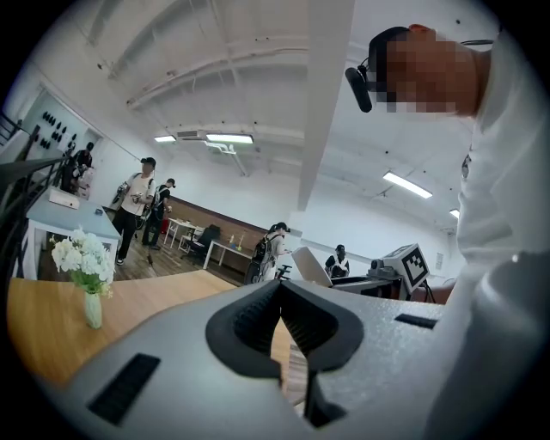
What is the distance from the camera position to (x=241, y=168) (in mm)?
3418

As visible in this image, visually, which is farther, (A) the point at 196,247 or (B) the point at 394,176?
(A) the point at 196,247

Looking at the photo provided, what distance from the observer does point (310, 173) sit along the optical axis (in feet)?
5.214

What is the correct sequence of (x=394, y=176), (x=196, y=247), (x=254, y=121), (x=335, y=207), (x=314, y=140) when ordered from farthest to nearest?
(x=335, y=207), (x=196, y=247), (x=254, y=121), (x=394, y=176), (x=314, y=140)

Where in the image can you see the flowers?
(82, 267)

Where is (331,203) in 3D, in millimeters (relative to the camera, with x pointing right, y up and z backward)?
(1481, 408, -3409)

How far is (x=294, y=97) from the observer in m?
1.697

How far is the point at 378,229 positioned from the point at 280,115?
12.276ft

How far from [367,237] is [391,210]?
1202 millimetres

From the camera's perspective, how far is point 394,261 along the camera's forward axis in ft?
0.566

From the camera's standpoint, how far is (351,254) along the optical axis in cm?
311.6

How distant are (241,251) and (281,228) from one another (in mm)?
1189

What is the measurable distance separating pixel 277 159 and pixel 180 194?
11.830 ft

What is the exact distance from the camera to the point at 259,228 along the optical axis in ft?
11.568

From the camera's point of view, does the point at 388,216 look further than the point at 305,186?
Yes

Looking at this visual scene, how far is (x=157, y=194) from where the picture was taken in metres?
2.365

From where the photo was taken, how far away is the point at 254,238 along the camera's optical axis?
3.482 metres

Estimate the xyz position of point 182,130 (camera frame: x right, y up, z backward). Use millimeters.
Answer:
(-3015, 2804, -3128)
